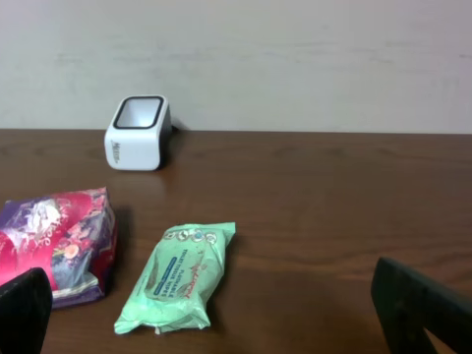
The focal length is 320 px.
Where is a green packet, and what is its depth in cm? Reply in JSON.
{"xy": [164, 306], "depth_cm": 25.3}
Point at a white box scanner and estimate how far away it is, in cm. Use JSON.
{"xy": [141, 127], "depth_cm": 48.2}
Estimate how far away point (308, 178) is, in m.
0.453
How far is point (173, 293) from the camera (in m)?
0.262
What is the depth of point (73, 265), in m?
0.263
